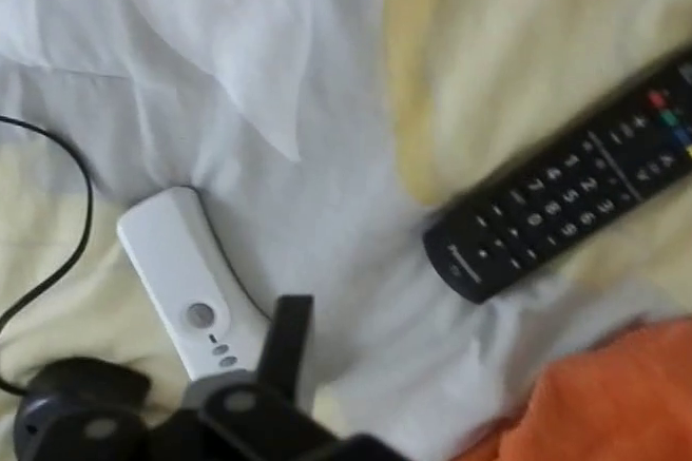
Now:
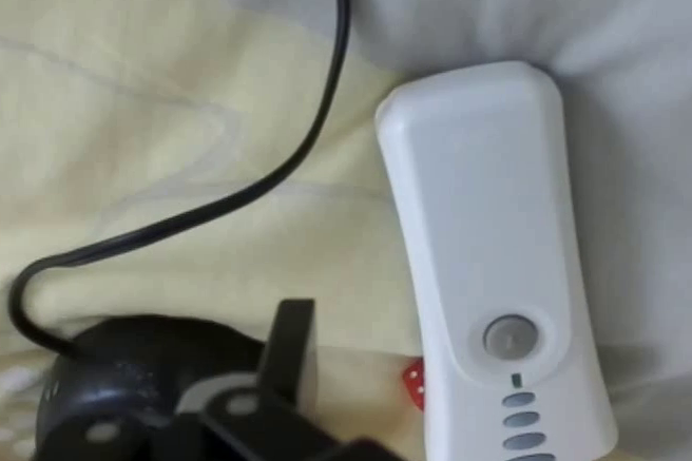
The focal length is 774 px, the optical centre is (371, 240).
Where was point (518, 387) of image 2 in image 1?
[216, 342]
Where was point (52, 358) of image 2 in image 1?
[18, 402]
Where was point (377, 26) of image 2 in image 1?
[104, 185]
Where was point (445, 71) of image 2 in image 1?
[143, 198]
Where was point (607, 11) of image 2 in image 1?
[193, 155]
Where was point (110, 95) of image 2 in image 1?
[9, 248]
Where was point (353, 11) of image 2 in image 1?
[92, 181]
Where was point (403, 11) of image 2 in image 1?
[114, 177]
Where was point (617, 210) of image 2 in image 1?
[240, 242]
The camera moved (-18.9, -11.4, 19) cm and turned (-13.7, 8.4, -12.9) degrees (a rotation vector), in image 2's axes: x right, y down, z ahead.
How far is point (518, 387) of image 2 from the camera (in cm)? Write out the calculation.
In image 1: (216, 342)
Lens distortion: small
Without the rotation = (216, 342) rotated by (13.7, -8.4, 12.9) degrees = (95, 105)
Disparity in x = 95 − 518 = -423 px
Pixels from centre = 95 − 371 = -276 px
Depth = (focal length × move right − pixels from centre × move ahead) ÷ disparity = (774 × (-18.9) − (-276) × 19) ÷ (-423) = (-14628.6 − (-5244)) ÷ (-423) = -9384.6 ÷ (-423) = 22.2 cm
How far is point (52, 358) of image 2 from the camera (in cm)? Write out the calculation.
In image 1: (18, 402)
Lens distortion: small
Without the rotation = (18, 402) rotated by (13.7, -8.4, 12.9) degrees = (-134, 119)
Disparity in y = 119 − 358 = -239 px
Pixels from centre = 119 − 240 = -121 px
Depth = (focal length × move down − pixels from centre × move ahead) ÷ disparity = (774 × (-11.4) − (-121) × 19) ÷ (-239) = (-8823.6 − (-2299)) ÷ (-239) = -6524.6 ÷ (-239) = 27.3 cm
